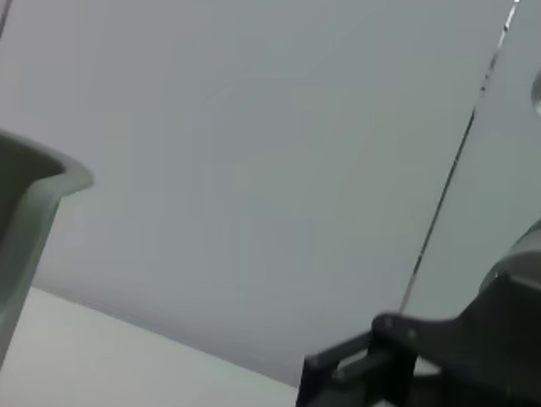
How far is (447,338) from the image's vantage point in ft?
1.290

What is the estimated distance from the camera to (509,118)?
783 mm

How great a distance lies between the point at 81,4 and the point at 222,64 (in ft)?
0.404

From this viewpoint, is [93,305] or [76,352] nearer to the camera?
[76,352]

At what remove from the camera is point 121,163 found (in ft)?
2.723

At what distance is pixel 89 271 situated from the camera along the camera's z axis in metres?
0.841

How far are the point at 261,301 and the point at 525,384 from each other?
0.465m

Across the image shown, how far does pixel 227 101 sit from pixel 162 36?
0.074 meters

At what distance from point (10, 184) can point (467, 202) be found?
50.7 centimetres

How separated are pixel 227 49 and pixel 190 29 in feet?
0.110

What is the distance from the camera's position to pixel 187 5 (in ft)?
2.657

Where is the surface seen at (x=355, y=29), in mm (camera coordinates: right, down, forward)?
(66, -135, 795)

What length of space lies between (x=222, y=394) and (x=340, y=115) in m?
0.237

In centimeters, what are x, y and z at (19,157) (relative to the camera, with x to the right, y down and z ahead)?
(-8.5, -1.6, 34.8)

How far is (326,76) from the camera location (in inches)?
31.56

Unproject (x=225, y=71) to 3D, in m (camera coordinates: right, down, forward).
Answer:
(-0.035, -0.105, 0.811)

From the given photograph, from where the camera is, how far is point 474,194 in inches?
31.22

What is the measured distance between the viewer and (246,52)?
808 millimetres

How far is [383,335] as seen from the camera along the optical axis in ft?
1.315
